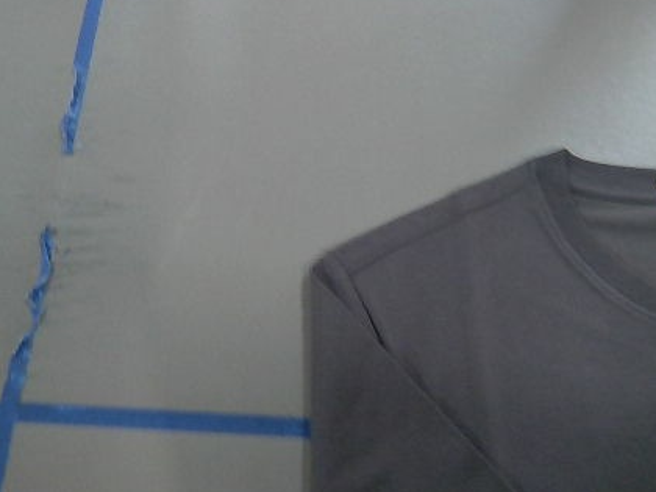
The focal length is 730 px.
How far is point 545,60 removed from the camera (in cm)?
45.7

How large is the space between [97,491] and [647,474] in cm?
27.6

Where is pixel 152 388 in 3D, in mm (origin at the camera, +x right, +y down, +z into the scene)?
(-90, 73, 377)

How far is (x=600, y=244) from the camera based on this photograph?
41.2 centimetres

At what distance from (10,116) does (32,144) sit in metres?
0.02

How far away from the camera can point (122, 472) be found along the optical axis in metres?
0.36

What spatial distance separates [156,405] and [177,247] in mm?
86

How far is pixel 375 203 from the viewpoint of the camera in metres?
0.42

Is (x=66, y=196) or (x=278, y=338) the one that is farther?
(x=66, y=196)

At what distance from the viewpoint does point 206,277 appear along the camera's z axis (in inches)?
15.72

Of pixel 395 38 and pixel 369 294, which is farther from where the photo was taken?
pixel 395 38

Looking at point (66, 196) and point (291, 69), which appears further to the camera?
point (291, 69)

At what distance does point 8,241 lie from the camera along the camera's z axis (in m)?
0.40

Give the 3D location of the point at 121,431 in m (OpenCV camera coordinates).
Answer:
(-0.104, 0.093, 0.369)

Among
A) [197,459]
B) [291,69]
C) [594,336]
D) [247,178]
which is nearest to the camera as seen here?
[197,459]

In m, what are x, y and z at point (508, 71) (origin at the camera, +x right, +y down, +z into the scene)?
(0.113, -0.110, 0.453)

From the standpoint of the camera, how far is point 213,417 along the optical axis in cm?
37.3

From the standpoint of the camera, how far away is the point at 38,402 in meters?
0.37

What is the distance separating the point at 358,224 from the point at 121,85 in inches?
6.59

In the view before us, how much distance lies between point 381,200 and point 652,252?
15.7 centimetres

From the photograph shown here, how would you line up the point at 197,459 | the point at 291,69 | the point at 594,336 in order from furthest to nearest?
the point at 291,69 > the point at 594,336 > the point at 197,459

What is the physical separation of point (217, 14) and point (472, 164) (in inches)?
7.34

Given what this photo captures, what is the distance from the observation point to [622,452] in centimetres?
37.1
